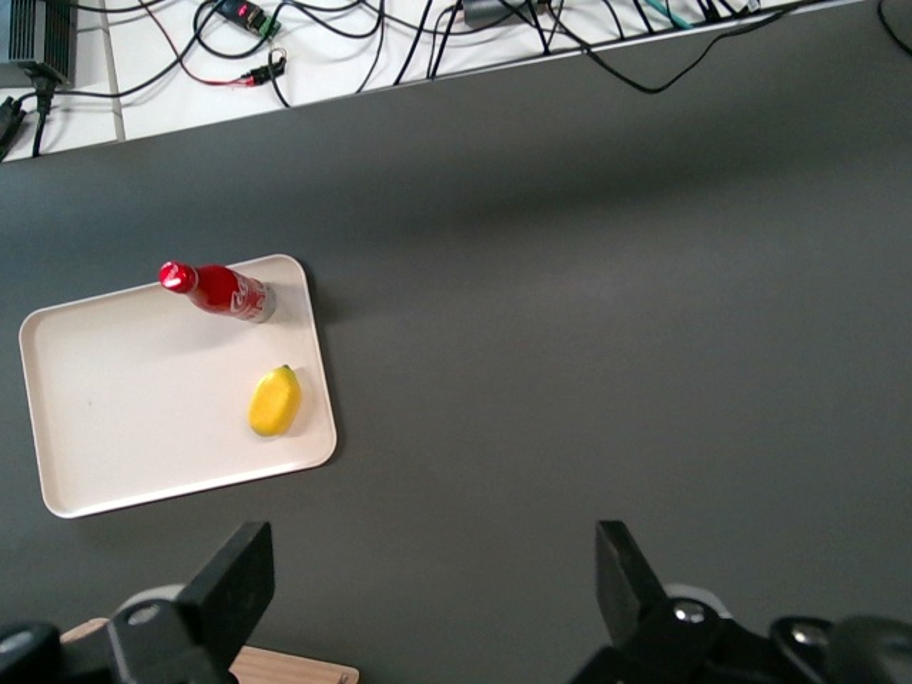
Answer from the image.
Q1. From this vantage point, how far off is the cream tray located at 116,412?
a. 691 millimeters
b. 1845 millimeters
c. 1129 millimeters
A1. a

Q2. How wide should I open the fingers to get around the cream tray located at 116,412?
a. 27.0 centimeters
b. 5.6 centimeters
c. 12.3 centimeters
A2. a

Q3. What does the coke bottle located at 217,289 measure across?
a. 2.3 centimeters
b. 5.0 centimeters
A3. b

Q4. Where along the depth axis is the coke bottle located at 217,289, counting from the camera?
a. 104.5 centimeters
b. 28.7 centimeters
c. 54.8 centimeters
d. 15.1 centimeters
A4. c

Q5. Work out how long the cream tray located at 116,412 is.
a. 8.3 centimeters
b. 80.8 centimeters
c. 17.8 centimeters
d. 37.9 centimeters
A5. d

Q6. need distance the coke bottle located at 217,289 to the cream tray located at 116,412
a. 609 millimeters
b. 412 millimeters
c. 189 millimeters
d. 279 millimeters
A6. d

